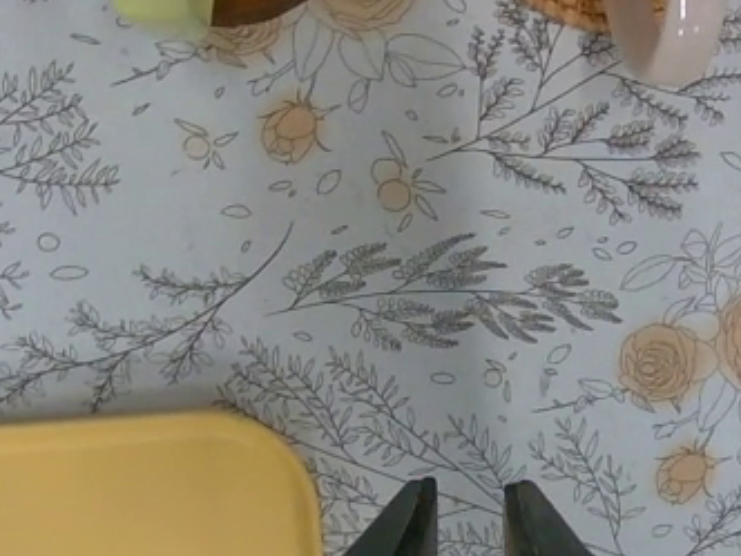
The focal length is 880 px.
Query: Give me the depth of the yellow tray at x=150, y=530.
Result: 28 centimetres
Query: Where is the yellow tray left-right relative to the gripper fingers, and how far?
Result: left: 10 centimetres
